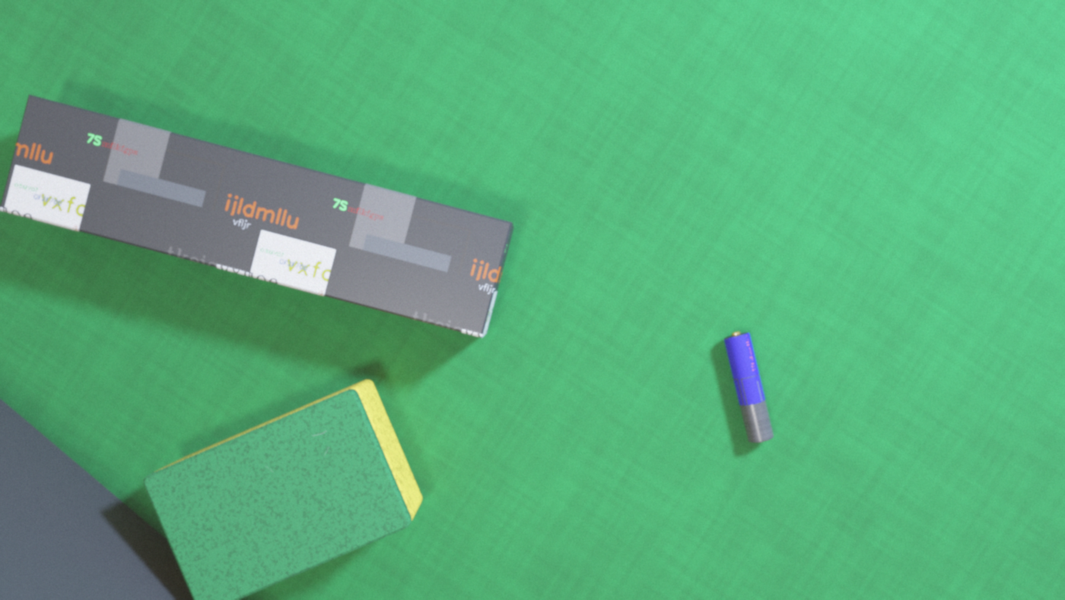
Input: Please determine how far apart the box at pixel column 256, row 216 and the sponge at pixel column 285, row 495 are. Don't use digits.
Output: ten centimetres
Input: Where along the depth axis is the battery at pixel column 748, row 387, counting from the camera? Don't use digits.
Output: thirty-seven centimetres
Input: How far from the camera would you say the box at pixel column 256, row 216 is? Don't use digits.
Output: thirty-four centimetres
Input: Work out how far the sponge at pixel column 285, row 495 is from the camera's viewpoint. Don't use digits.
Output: thirty-four centimetres
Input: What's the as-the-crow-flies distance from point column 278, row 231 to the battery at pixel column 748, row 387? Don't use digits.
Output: nineteen centimetres
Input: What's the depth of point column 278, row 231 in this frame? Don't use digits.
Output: thirty-four centimetres
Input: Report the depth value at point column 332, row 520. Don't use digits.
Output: thirty-four centimetres
